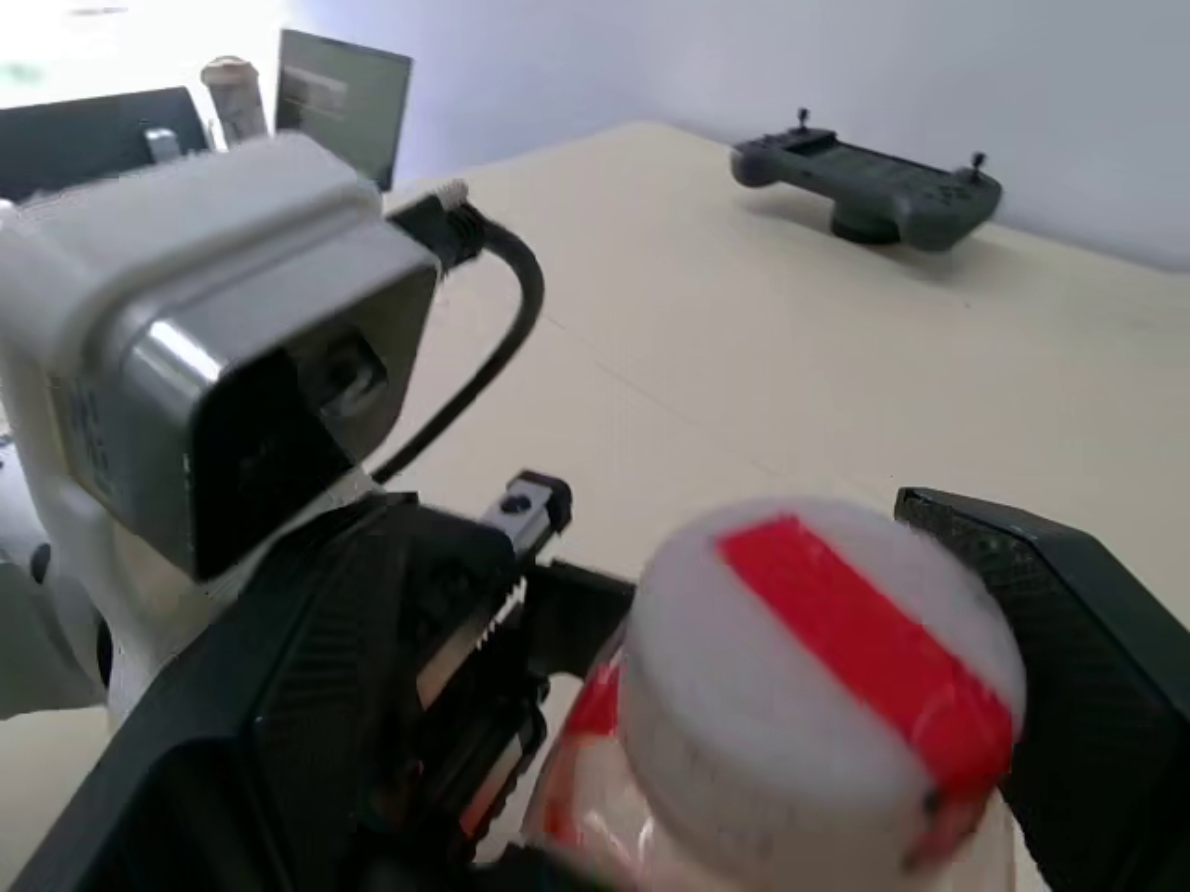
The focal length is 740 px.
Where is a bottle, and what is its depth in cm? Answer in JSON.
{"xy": [804, 716], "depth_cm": 6.7}
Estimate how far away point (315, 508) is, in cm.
10.9
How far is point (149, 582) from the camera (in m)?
0.10
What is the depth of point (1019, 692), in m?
0.07
